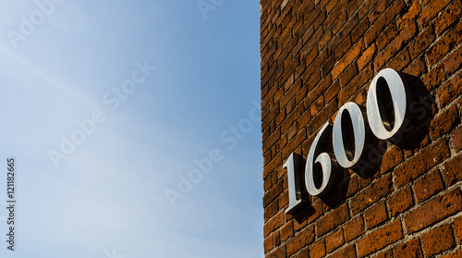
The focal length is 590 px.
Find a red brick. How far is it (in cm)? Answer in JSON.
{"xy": [421, 162], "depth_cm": 152.3}
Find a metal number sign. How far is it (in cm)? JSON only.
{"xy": [343, 139], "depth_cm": 178.2}
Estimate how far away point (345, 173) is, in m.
1.791
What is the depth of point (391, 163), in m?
1.613
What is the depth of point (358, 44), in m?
1.863
